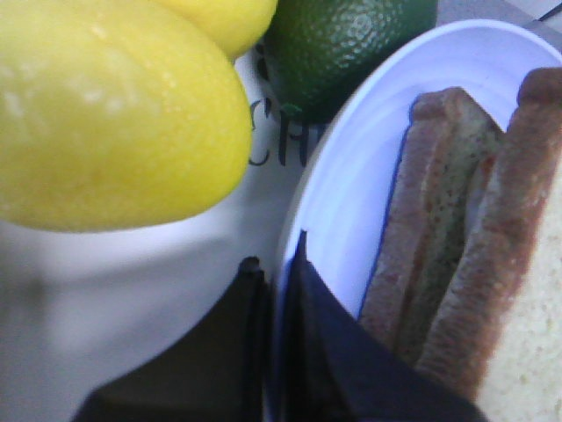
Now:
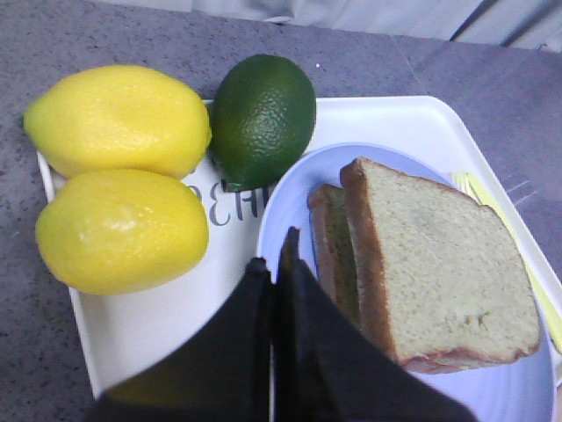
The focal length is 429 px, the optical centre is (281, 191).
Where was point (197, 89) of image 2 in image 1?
out of view
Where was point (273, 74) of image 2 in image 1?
out of view
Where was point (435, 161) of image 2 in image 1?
hidden
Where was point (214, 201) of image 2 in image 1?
hidden
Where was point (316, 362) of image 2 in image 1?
on the gripper
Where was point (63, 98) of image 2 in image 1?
out of view
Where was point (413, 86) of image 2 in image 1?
hidden
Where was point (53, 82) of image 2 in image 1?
out of view
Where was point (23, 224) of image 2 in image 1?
out of view
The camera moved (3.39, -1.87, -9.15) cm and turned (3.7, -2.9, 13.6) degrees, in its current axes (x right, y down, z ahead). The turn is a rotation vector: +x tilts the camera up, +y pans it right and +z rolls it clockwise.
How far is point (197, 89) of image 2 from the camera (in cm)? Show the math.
Match in image 1: out of view, so can't triangulate
Estimated depth ~ 31.0 cm
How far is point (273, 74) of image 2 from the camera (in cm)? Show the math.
Match in image 1: out of view, so can't triangulate
Estimated depth ~ 25.3 cm
